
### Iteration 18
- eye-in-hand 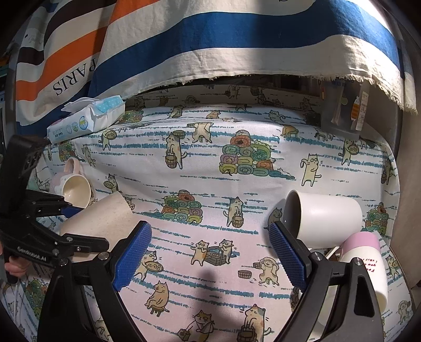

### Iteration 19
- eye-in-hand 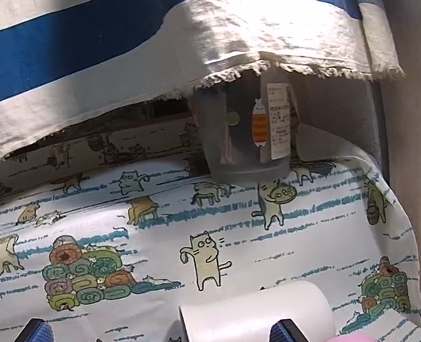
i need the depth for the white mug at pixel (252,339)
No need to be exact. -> About 18 cm
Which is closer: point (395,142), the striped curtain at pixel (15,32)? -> The striped curtain at pixel (15,32)
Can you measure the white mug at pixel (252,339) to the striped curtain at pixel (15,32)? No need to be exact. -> About 31 cm
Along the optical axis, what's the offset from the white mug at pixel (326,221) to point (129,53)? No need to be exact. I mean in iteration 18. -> About 6 cm
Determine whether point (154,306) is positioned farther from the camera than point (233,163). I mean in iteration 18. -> Nope
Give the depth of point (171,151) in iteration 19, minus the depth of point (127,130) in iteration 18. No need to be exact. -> 12 cm
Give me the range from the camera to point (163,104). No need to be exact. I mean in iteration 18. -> About 34 cm
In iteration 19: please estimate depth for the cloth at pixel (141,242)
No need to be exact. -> About 22 cm
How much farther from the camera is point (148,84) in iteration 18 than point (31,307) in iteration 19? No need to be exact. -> 6 cm
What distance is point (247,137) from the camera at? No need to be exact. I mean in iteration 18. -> About 20 cm
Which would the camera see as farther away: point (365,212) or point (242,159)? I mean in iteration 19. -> Point (365,212)
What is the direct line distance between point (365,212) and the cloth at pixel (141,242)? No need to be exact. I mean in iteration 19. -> About 23 cm
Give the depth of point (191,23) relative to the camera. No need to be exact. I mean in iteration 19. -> About 16 cm
